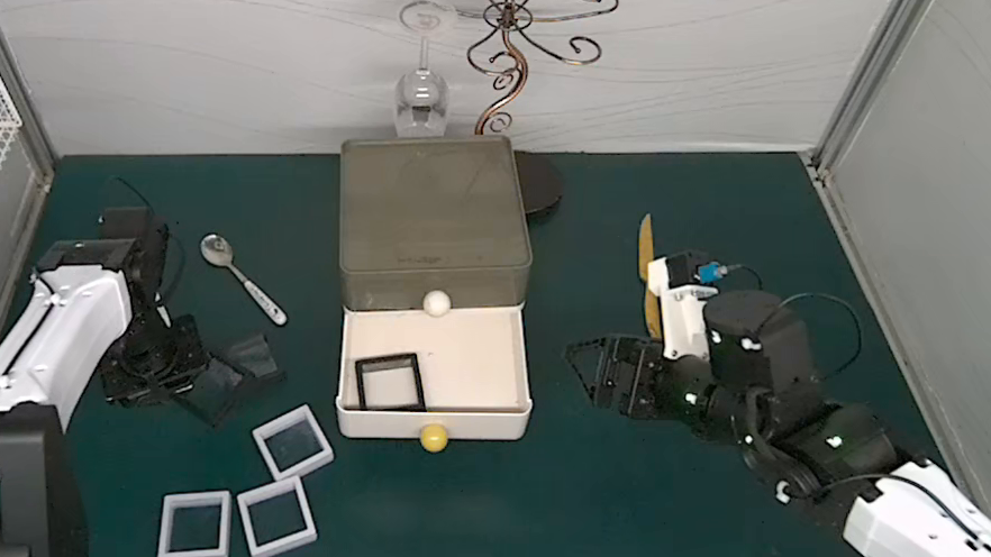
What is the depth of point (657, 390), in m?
0.69
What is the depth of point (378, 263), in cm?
85.1
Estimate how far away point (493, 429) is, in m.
0.87
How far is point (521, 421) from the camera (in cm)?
84.8
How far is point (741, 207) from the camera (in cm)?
118.5
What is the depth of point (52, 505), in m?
0.47
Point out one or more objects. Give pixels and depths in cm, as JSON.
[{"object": "three-tier drawer organizer", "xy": [436, 263], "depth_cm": 85.3}, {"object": "ornate metal cup stand", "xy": [497, 53], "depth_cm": 86.9}, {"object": "metal spoon", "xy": [214, 247], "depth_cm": 110.9}, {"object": "clear wine glass", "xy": [420, 96], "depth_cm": 97.1}]
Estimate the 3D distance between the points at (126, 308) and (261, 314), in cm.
41.7
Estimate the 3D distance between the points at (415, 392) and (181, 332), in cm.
25.4
